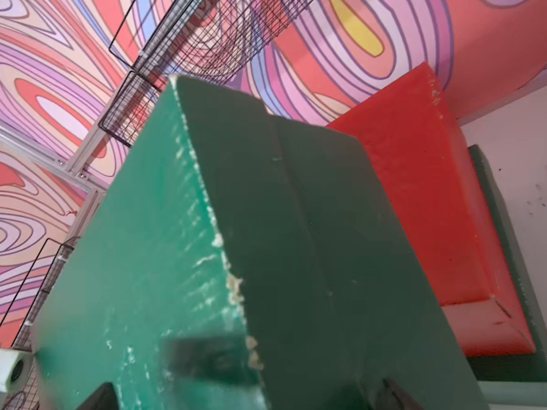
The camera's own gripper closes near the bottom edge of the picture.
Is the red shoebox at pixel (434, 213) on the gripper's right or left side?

right

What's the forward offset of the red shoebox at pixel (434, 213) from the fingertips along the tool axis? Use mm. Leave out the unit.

165

